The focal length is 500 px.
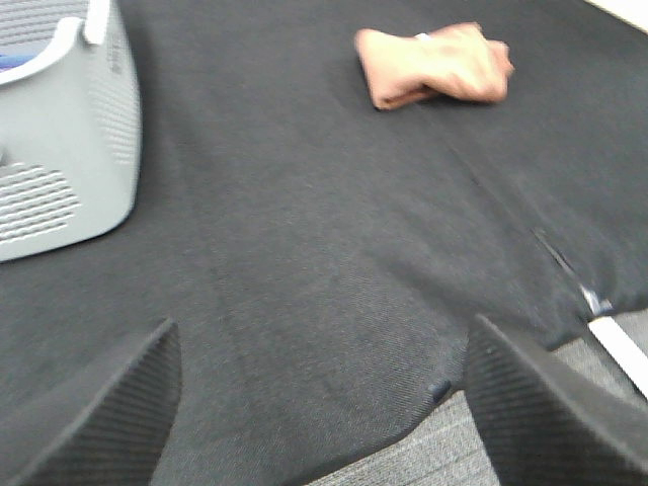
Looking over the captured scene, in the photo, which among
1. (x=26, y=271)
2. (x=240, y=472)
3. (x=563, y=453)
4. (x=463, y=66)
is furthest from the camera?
(x=463, y=66)

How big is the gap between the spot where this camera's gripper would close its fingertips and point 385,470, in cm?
27.5

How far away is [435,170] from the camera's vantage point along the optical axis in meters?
0.53

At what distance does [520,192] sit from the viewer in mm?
510

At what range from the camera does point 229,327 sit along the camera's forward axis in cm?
42.4

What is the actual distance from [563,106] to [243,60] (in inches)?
16.07

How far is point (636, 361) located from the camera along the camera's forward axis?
0.40 metres

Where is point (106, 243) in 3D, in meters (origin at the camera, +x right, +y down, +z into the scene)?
(-0.207, 0.022, 0.484)

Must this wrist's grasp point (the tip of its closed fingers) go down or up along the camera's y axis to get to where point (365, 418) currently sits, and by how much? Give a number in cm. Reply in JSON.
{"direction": "down", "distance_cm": 11.5}

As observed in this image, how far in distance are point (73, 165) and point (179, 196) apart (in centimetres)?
12.5

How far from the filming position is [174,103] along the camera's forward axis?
0.62 metres

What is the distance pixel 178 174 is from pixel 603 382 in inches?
17.26

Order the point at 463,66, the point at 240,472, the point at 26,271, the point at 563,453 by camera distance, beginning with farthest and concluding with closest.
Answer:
the point at 463,66 > the point at 26,271 > the point at 240,472 > the point at 563,453

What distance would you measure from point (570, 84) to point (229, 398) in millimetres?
539

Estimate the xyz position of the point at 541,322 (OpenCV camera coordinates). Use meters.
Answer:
(0.182, 0.084, 0.419)

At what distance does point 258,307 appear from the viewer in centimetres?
43.5

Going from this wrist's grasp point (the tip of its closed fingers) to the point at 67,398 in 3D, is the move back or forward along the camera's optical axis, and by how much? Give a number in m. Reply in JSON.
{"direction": "back", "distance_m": 0.039}

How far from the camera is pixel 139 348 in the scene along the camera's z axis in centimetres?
9.8

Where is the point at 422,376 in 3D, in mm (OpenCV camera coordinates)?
(79, 121, 392)

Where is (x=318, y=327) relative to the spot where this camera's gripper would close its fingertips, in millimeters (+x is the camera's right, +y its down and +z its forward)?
(-3, 58, 301)

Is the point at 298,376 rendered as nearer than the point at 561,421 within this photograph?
No

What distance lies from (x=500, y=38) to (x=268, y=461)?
60.5 cm

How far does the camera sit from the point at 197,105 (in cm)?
61.6

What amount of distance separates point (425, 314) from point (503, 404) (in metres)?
0.33

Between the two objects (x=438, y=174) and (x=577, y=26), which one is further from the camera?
(x=577, y=26)

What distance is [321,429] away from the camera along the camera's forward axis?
1.212 ft

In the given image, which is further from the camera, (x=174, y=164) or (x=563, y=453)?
(x=174, y=164)
